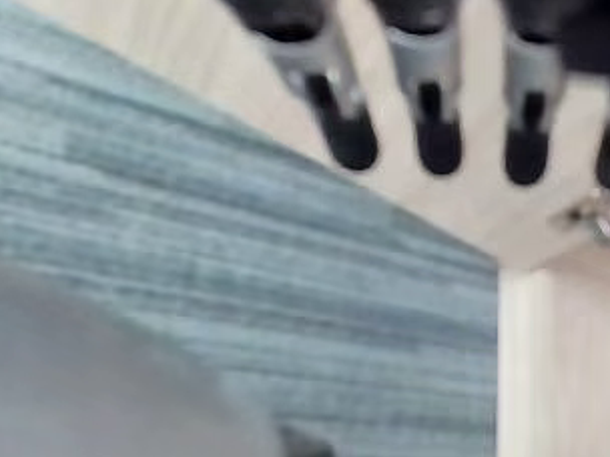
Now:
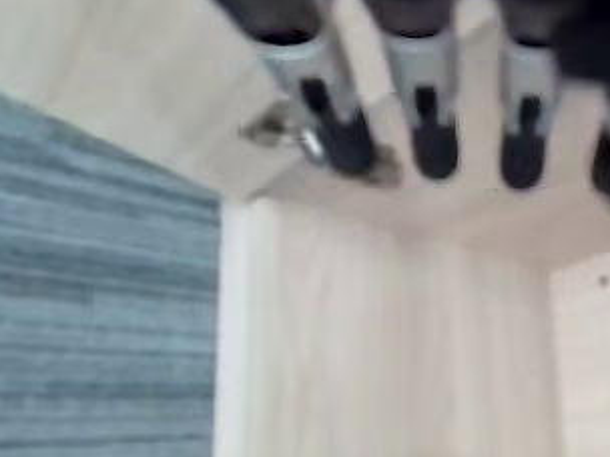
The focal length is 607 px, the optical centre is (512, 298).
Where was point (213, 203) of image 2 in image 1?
[494, 272]
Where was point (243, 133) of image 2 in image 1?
[549, 219]
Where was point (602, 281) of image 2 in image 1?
out of view
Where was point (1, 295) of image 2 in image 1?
[364, 345]
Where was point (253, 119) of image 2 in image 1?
[562, 209]
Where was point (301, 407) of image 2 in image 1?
[574, 446]
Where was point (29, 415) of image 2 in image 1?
[381, 439]
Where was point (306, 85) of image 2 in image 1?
on the gripper
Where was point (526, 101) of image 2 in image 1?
on the gripper
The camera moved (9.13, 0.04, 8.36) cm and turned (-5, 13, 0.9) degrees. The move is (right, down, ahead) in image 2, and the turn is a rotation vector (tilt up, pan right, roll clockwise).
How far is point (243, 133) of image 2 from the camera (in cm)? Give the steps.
Match in image 1: (549, 219)
Lens distortion: small
With the camera's turn undone = (549, 219) rotated by (5, -13, -0.9) degrees = (408, 163)
Parallax in x = 408 - 243 = 165 px
Pixels from centre = 408 - 512 = -104 px
Depth = (focal length × move right - pixels from centre × move ahead) / parallax = (607 × 9.13 - (-104) × 8.36) / 165 = (5541.91 - (-869.44)) / 165 = 6411.35 / 165 = 38.9 cm
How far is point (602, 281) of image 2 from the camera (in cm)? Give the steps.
Match in image 1: out of view, so can't triangulate
Depth ≈ 64.1 cm
